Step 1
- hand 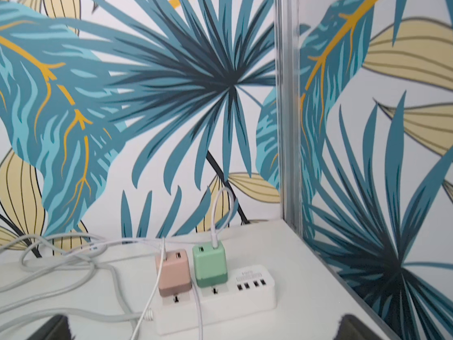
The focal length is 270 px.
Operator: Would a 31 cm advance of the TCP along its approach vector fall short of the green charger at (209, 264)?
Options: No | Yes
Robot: No
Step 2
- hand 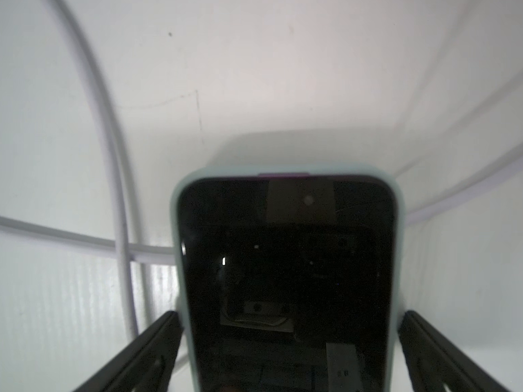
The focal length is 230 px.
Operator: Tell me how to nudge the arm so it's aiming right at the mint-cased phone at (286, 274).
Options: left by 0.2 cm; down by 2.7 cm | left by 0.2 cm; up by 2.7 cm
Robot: left by 0.2 cm; up by 2.7 cm
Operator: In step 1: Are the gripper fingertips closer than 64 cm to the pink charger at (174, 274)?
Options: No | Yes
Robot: Yes
